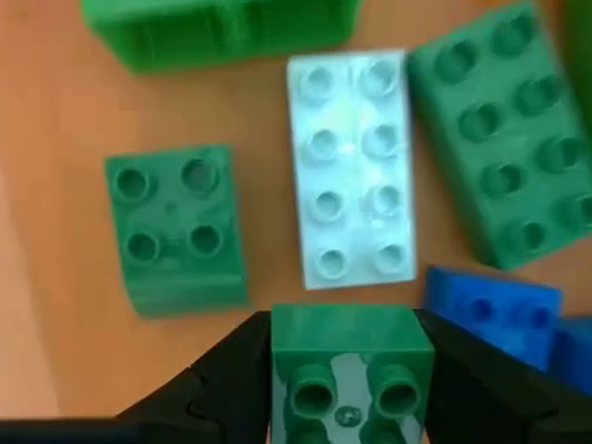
depth reading for the small green plastic brick at pixel (489,83) (cm): 11.2
true length of the small green plastic brick at pixel (489,83) (cm): 6.1
